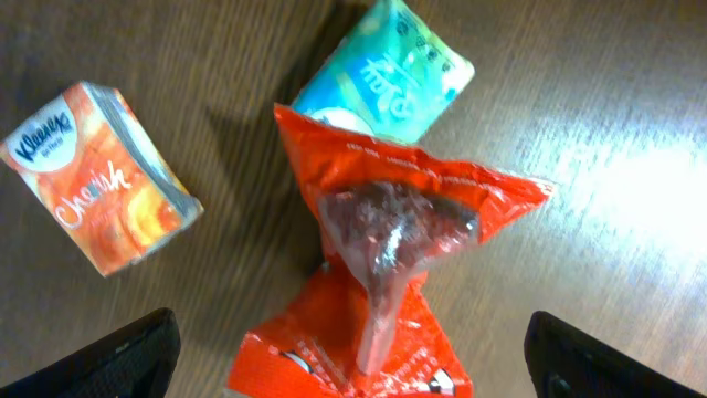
Question: The orange Kleenex pack at 80,150 sideways from the fingers: how far (cm)? Use a full sentence.
Answer: Lining my fingers up with the orange Kleenex pack at 80,150 takes a sideways move of 11.7 centimetres left.

Question: How far above or below the gripper's pointing line does the orange Kleenex pack at 80,150 sit in the in-hand camera (cm)? Use a full sentence.
Answer: In the wrist camera image, the vertical offset of the orange Kleenex pack at 80,150 from the gripper's pointing line is 2.6 centimetres up.

Question: How far should the end effector advance along its axis to be level with the orange Kleenex pack at 80,150 (cm)? Use a full sentence.
Answer: To be level with the orange Kleenex pack at 80,150, the gripper must still advance 7.5 centimetres.

